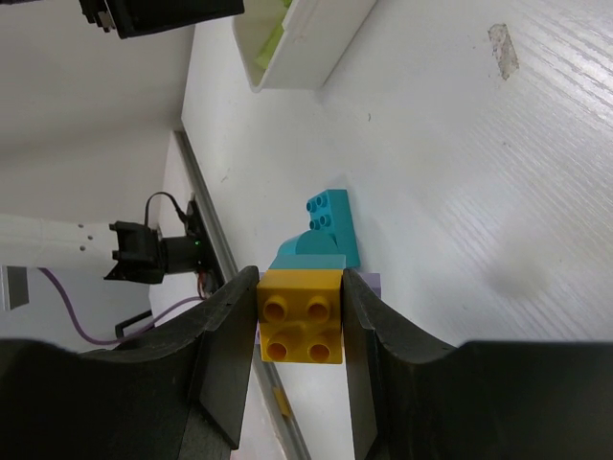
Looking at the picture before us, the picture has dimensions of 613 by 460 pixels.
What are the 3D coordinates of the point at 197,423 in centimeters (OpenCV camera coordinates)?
(-2.3, 3.8, 7.2)

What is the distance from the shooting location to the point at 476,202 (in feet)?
0.69

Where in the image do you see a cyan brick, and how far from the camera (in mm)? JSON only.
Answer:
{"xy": [326, 235], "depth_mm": 290}

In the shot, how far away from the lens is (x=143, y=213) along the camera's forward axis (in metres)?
0.91

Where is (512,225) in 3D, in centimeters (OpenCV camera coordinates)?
(10.2, -0.1, 19.3)

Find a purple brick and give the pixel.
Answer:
(371, 285)

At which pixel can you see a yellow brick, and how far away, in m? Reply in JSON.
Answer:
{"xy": [300, 316], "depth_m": 0.137}

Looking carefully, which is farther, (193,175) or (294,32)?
(193,175)

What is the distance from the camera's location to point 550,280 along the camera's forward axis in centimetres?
17.9

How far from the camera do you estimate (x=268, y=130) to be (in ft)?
1.39

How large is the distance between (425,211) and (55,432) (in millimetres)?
228

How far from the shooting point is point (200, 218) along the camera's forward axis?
2.040 feet

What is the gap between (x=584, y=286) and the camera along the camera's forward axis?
6.56 inches

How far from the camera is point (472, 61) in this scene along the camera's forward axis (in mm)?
208

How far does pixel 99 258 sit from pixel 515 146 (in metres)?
0.51

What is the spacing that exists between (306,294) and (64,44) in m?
0.68

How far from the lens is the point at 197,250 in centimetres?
61.0

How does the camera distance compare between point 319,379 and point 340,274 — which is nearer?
point 340,274

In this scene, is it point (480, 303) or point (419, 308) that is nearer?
point (480, 303)

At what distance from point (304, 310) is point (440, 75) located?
0.563 ft
